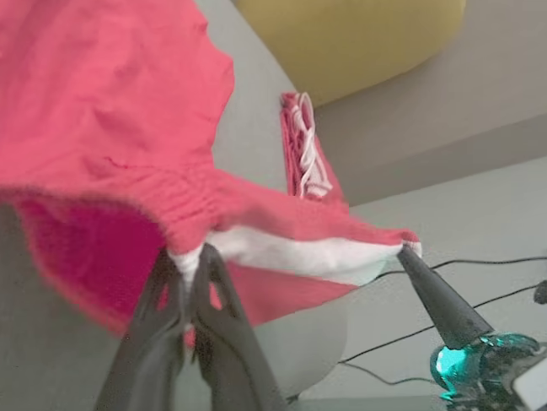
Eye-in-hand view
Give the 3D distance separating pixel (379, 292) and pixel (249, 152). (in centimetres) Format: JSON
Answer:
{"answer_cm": 80.4}
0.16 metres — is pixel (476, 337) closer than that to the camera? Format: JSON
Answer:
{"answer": false}
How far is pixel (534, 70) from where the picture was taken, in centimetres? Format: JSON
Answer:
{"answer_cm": 92.2}
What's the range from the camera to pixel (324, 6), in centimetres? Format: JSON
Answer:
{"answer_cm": 79.6}
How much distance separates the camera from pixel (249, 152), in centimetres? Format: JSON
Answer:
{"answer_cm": 42.8}
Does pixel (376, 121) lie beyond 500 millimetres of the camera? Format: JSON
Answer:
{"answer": true}
